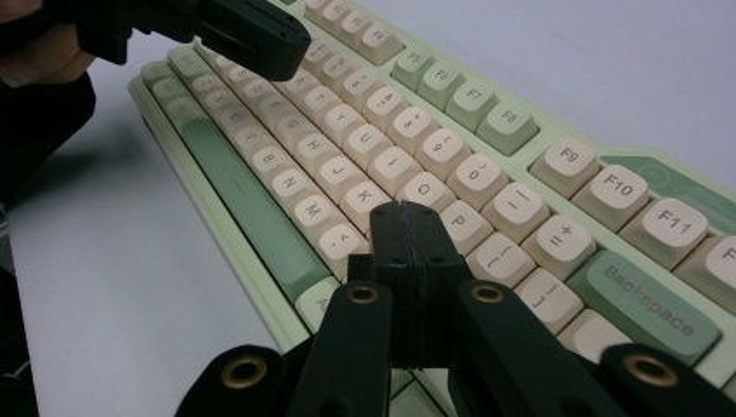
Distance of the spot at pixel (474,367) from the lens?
6.2 centimeters

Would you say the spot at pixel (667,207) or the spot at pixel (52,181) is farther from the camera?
the spot at pixel (52,181)

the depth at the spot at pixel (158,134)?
20.4 centimeters

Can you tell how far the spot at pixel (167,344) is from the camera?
15.7 centimeters

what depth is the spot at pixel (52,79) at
17.2 centimeters

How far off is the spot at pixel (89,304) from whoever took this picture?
17.7 centimeters

